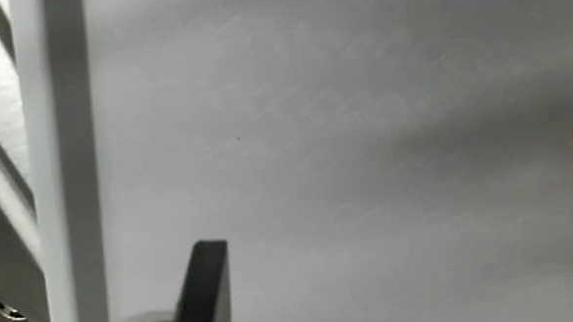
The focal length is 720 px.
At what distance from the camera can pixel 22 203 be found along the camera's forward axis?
289 millimetres

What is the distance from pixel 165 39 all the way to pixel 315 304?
0.418 ft

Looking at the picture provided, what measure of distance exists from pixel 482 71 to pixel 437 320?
11.1 centimetres

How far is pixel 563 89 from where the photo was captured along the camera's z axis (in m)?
0.253

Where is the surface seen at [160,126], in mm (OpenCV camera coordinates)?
(-47, -13, 272)

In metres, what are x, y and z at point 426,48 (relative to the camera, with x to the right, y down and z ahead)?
(0.048, -0.039, 0.251)

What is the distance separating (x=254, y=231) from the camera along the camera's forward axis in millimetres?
290

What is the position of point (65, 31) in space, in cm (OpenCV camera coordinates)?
(-7.6, -4.4, 24.8)

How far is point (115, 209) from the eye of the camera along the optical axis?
0.289 metres

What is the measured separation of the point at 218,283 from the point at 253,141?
140 millimetres

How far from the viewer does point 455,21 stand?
24.5 cm

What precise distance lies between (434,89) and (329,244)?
0.077m

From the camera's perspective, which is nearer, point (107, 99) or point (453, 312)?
point (107, 99)

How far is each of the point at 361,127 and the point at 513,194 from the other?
0.064 meters

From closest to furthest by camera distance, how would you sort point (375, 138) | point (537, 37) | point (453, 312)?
point (537, 37), point (375, 138), point (453, 312)

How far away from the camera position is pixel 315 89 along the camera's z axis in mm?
261

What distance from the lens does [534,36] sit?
24.6cm

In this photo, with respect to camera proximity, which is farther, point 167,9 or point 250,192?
point 250,192

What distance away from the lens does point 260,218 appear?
28.7cm

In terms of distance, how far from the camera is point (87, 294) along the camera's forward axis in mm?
297

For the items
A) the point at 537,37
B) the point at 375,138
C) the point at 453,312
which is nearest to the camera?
the point at 537,37

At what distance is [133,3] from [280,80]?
58 mm
